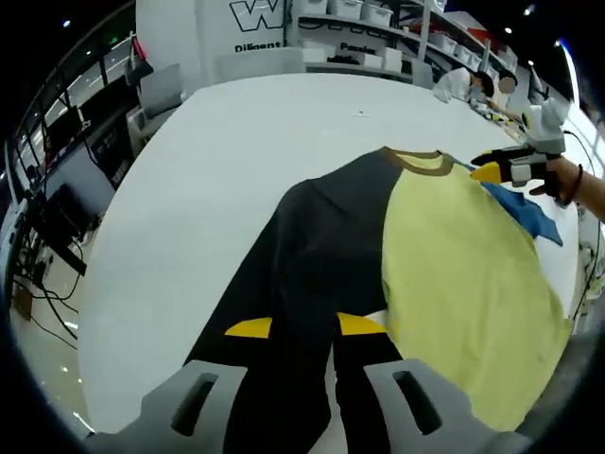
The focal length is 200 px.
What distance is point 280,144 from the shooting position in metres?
0.321

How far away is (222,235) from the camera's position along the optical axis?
204 mm

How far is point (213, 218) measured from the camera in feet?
0.685

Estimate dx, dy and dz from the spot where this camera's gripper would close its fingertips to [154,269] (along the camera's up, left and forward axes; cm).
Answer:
(0.9, 14.8, 2.9)

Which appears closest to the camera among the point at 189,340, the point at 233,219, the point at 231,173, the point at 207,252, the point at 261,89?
the point at 189,340

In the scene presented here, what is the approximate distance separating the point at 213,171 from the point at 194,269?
132 mm

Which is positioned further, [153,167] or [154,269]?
[153,167]

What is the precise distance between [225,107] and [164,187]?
0.226 meters

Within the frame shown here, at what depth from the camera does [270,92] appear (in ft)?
1.390

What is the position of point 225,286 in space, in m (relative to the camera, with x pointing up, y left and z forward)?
(-0.058, 0.080, 0.181)

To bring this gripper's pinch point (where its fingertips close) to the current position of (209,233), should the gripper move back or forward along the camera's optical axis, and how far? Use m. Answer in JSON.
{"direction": "forward", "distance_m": 0.074}

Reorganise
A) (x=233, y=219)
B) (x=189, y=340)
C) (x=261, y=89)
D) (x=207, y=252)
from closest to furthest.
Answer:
1. (x=189, y=340)
2. (x=207, y=252)
3. (x=233, y=219)
4. (x=261, y=89)

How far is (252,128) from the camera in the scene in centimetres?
31.6

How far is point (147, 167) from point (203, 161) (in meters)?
0.083

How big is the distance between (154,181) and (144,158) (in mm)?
53

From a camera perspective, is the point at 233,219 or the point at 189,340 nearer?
the point at 189,340

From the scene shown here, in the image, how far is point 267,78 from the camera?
472mm

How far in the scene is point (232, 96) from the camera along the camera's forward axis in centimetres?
34.8

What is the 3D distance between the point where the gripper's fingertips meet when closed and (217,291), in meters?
0.099

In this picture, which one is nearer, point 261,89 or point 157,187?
point 157,187

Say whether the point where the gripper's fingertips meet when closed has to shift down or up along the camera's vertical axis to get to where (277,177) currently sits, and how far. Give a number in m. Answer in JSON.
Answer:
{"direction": "up", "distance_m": 0.122}

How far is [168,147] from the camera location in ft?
0.736

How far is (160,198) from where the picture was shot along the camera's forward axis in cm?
18.9

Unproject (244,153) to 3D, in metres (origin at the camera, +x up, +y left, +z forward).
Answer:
(0.110, 0.094, 0.277)

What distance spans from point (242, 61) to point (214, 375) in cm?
81.4

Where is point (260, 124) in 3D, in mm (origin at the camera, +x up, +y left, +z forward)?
(191, 87, 330)

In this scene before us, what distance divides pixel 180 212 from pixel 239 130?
0.600ft
